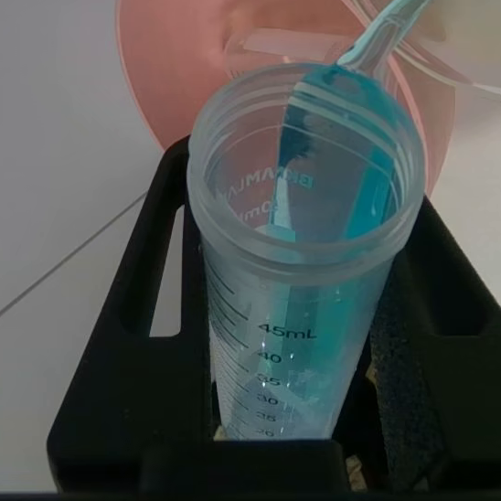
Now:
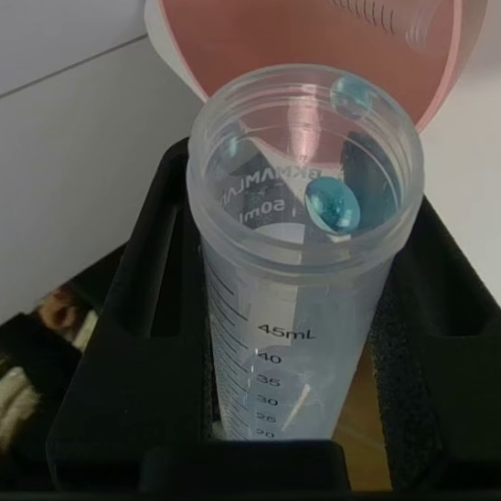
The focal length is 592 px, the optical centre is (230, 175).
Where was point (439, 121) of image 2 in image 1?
[467, 173]
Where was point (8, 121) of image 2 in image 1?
[73, 283]
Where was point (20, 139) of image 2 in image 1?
[90, 295]
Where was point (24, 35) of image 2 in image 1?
[62, 204]
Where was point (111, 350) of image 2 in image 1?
on the gripper
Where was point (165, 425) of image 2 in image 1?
on the gripper
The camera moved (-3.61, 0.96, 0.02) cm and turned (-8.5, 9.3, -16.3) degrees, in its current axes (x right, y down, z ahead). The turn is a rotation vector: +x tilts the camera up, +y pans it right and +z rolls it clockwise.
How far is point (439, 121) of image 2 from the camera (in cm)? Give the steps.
Same point in image 1: (467, 173)
Lens distortion: small
Without the rotation = (467, 173) rotated by (8.5, -9.3, 16.3) degrees = (367, 139)
Parallax in x = 367 - 439 = -72 px
Pixels from centre = 367 - 230 = 137 px
Depth = (focal length * move right - pixels from centre * move ahead) / parallax = (592 * (-3.61) - 137 * 0.02) / (-72) = (-2137.12 - 2.74) / (-72) = -2139.86 / (-72) = 29.7 cm
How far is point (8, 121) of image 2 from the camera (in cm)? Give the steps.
Same point in image 1: (73, 283)
Lens distortion: small
Without the rotation = (73, 283) rotated by (8.5, -9.3, 16.3) degrees = (-45, 134)
Parallax in x = -45 - 8 = -53 px
Pixels from centre = -45 - 230 = -275 px
Depth = (focal length * move right - pixels from centre * move ahead) / parallax = (592 * (-3.61) - (-275) * 0.02) / (-53) = (-2137.12 - (-5.5)) / (-53) = -2131.62 / (-53) = 40.2 cm
